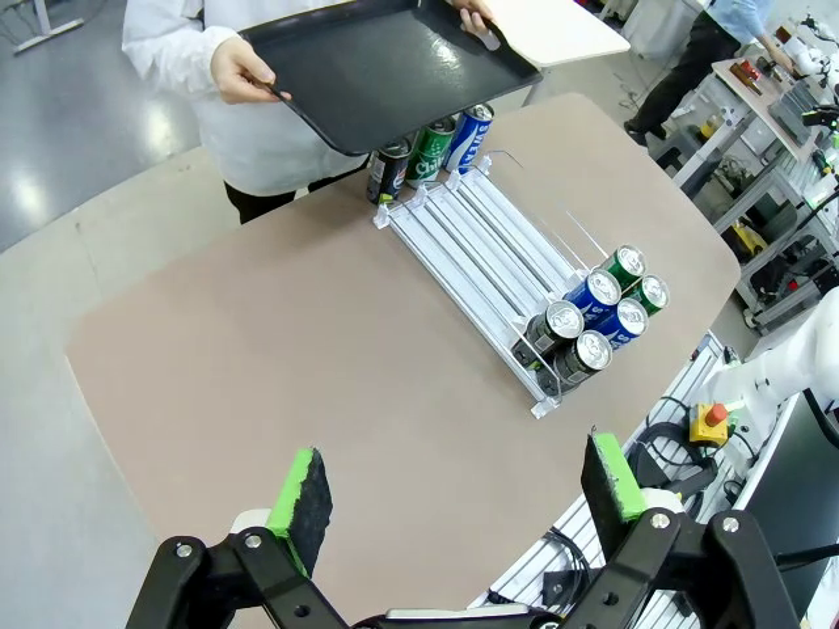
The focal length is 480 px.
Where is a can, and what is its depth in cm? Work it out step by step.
Location: (388, 164)
Edge pixels: (371, 167), (406, 174)
Span in pixels = sqrt((406 - 371)**2 + (174 - 167)**2) = 36 px
Actual span ~ 5.1 cm
Depth = focal length * actual span / span in pixels = 480 * 5.1 / 36 = 68.0 cm
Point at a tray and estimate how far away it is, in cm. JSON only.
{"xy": [371, 71], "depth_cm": 57.3}
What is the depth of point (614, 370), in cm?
70.5
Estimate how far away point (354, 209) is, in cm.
70.9
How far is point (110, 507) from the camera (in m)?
1.142
